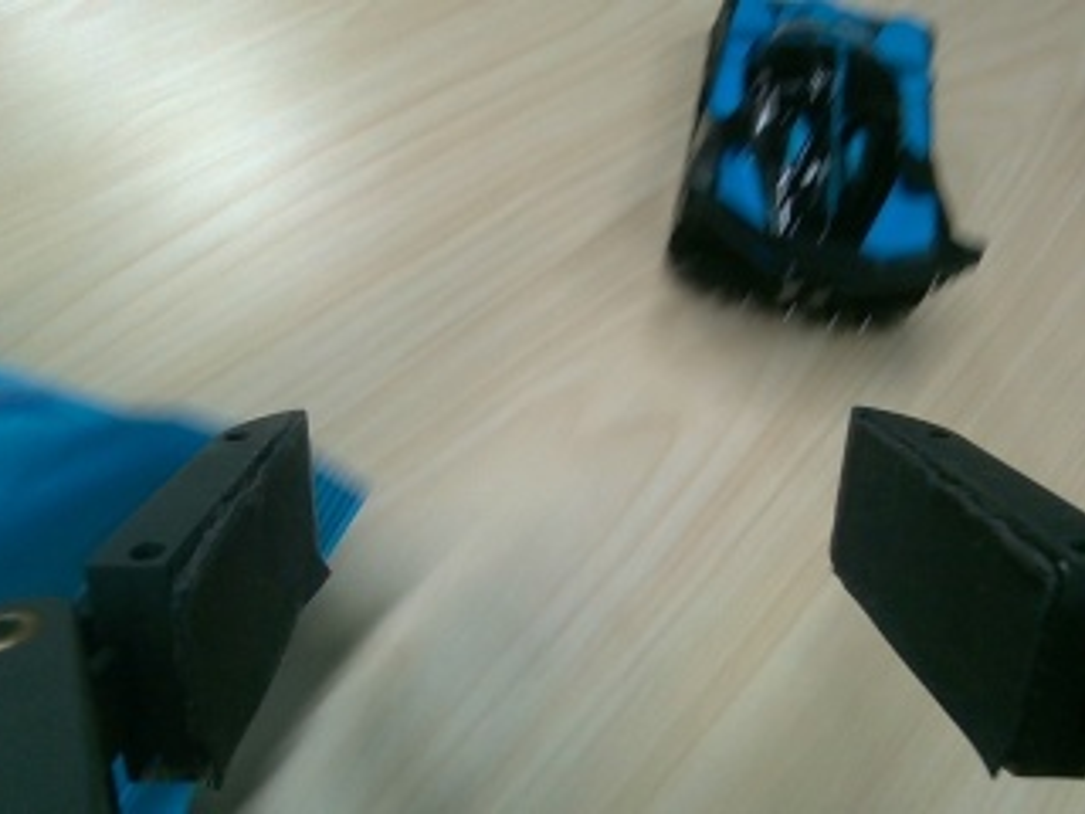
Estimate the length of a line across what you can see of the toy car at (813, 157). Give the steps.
True size ≈ 6.2 cm
Edges: (694, 134), (936, 182)
Size in pixels = √((936 − 694)² + (182 − 134)²) = 247 px
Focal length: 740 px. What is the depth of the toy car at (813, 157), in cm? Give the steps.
Depth = focal length × true size ÷ size in pixels = 740 × 6.2 ÷ 247 = 18.6 cm
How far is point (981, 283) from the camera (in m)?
0.202
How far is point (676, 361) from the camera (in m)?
0.184
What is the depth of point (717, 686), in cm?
14.3
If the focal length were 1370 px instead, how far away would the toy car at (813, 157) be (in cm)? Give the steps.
Depth = focal length × true size ÷ size in pixels = 1370 × 6.2 ÷ 247 = 34.4 cm
